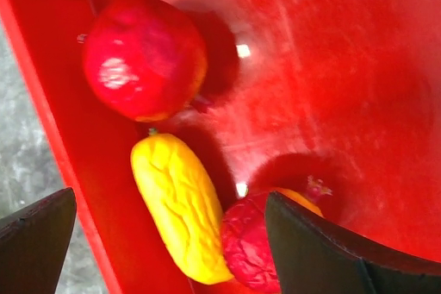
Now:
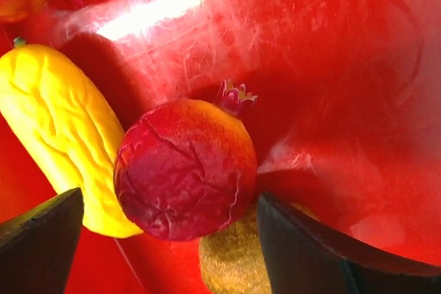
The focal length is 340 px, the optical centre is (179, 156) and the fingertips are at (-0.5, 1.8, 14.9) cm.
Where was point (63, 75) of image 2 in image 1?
[186, 159]
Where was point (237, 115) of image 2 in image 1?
[316, 202]
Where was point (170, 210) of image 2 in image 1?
[270, 270]
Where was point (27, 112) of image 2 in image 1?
[159, 184]
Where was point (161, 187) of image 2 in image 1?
[265, 253]
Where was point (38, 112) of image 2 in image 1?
[166, 185]
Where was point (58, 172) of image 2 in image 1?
[172, 229]
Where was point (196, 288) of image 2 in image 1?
out of view
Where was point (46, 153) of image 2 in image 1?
[166, 215]
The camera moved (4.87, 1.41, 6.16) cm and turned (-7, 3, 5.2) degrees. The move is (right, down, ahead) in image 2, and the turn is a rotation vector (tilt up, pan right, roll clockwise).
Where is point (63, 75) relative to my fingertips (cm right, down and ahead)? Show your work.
Same point in image 1: (186, 159)
Lens distortion: small
Corrected for the turn = (186, 159) rotated by (7, -3, -5.2) degrees = (167, 117)
Parallax in x = 167 - 63 = 104 px
Pixels from centre = 167 - 179 = -12 px
Depth = (focal length * move right - pixels from centre * move ahead) / parallax = (340 * 4.87 - (-12) * 6.16) / 104 = (1655.8 - (-73.92)) / 104 = 1729.72 / 104 = 16.6 cm
Right of the camera = (x - centre x) * depth / focal length = (63 - 179) * 16.6 / 340 = -5.7 cm
Down from the camera = (y - centre y) * depth / focal length = (75 - 156) * 16.6 / 340 = -4.0 cm
Offset = (right, down, depth) - fingertips = (-5.7, -4.0, 16.6) - (-0.5, 1.8, 14.9) = (-5.2, -5.8, 1.7) cm
Would closing now pinch that exact spot? no
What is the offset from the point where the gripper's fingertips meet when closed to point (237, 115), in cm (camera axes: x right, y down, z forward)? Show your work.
Same point in image 1: (316, 202)
Lens distortion: small
Corrected for the turn = (316, 202) rotated by (7, -3, -5.2) degrees = (297, 148)
Parallax in x = 297 - 237 = 60 px
Pixels from centre = 297 - 179 = 118 px
Depth = (focal length * move right - pixels from centre * move ahead) / parallax = (340 * 4.87 - 118 * 6.16) / 60 = (1655.8 - 726.88) / 60 = 928.92 / 60 = 15.5 cm
Right of the camera = (x - centre x) * depth / focal length = (237 - 179) * 15.5 / 340 = 2.6 cm
Down from the camera = (y - centre y) * depth / focal length = (115 - 156) * 15.5 / 340 = -1.9 cm
Offset = (right, down, depth) - fingertips = (2.6, -1.9, 15.5) - (-0.5, 1.8, 14.9) = (3.1, -3.7, 0.6) cm
Would closing now pinch that exact spot? no
